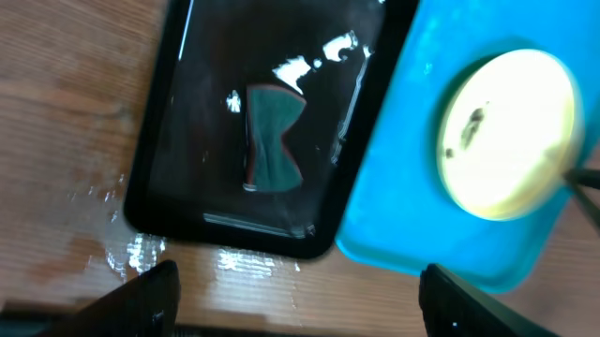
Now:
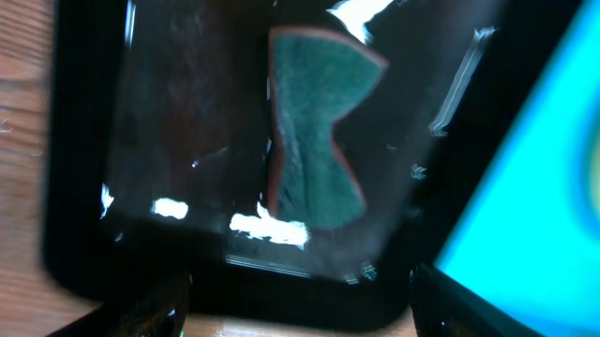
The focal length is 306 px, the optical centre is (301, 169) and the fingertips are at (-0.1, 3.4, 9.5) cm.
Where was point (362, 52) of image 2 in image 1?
[294, 96]
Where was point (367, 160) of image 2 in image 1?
[302, 153]
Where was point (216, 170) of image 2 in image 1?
[216, 164]
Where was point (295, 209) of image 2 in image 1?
[263, 180]
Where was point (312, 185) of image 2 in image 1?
[272, 167]
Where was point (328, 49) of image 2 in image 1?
[276, 95]
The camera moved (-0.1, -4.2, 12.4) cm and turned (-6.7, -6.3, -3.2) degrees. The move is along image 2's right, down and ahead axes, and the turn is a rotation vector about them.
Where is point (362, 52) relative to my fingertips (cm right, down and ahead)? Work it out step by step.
Match in image 1: (294, 96)
Lens distortion: small
Without the rotation = (294, 96) rotated by (6.7, 6.3, 3.2) degrees = (333, 57)
Shift in x = 333 - 362 = -29 px
Pixels from centre = 333 - 301 = 32 px
Depth = (focal length * move right - pixels from centre * move ahead) / shift = (306 * (-0.1) - 32 * 12.4) / (-29) = (-30.6 - 396.8) / (-29) = -427.4 / (-29) = 14.7 cm
Right of the camera = (x - centre x) * depth / focal length = (362 - 301) * 14.7 / 306 = 2.9 cm
Down from the camera = (y - centre y) * depth / focal length = (52 - 169) * 14.7 / 306 = -5.6 cm
Offset = (right, down, depth) - fingertips = (2.9, -5.6, 14.7) - (-0.1, 3.4, 9.5) = (3.0, -9.0, 5.2) cm
Between the fingers? no
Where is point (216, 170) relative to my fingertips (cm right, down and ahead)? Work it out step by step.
Match in image 1: (216, 164)
Lens distortion: small
Without the rotation = (216, 164) rotated by (6.7, 6.3, 3.2) degrees = (252, 125)
Shift in y = 125 - 170 = -45 px
Pixels from centre = 125 - 169 = -44 px
Depth = (focal length * move down - pixels from centre * move ahead) / shift = (306 * (-4.2) - (-44) * 12.4) / (-45) = (-1285.2 - (-545.6)) / (-45) = -739.6 / (-45) = 16.4 cm
Right of the camera = (x - centre x) * depth / focal length = (216 - 301) * 16.4 / 306 = -4.6 cm
Down from the camera = (y - centre y) * depth / focal length = (170 - 169) * 16.4 / 306 = 0.1 cm
Offset = (right, down, depth) - fingertips = (-4.6, 0.1, 16.4) - (-0.1, 3.4, 9.5) = (-4.5, -3.3, 6.9) cm
Between the fingers? no
